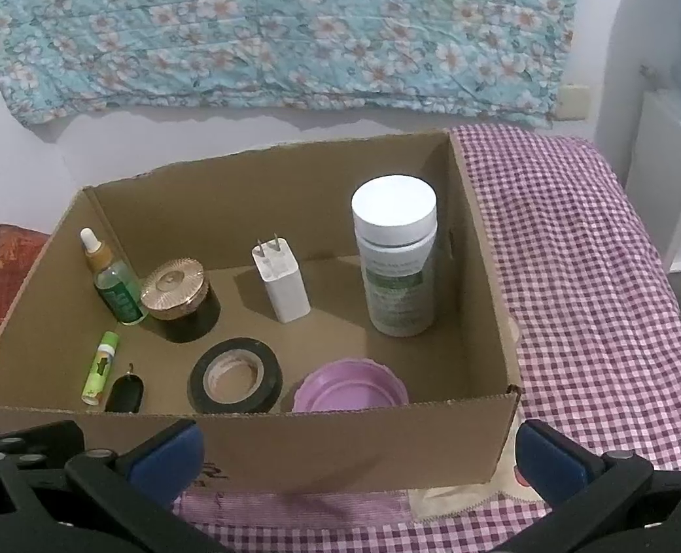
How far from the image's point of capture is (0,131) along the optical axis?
849 mm

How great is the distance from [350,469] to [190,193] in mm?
244

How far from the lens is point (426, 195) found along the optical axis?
28.2 cm

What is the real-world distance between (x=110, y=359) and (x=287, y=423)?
0.226m

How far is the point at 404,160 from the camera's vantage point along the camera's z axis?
1.120 feet

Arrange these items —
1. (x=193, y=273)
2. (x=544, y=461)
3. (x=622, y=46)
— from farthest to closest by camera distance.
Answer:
1. (x=622, y=46)
2. (x=193, y=273)
3. (x=544, y=461)

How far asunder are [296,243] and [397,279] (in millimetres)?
130

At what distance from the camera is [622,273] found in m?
0.346

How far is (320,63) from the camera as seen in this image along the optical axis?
884 millimetres

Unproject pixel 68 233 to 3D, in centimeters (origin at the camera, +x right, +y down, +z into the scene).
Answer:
(-21.1, -3.6, 33.5)

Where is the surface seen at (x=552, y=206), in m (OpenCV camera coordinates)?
(0.192, -0.066, 0.412)

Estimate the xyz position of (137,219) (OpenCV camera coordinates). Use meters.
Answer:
(-0.170, -0.050, 0.384)

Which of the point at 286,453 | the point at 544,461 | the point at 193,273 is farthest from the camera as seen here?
the point at 193,273

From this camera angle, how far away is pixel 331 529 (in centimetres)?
25.2

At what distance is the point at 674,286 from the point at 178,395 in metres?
1.018

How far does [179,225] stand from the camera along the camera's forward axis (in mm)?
390

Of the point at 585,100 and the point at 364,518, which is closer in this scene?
the point at 364,518

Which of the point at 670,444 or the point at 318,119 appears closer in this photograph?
the point at 670,444

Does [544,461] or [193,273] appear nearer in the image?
[544,461]

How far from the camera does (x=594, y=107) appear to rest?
3.012ft

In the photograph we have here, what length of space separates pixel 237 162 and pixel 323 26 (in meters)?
0.617

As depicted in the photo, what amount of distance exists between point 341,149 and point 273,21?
2.094ft

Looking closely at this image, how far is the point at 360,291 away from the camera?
37.8 centimetres
